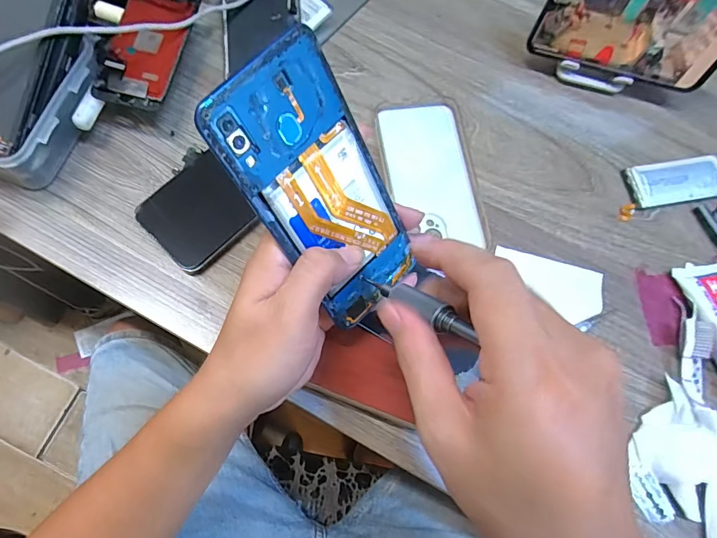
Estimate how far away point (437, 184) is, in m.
0.378
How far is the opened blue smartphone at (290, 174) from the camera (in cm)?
23.4
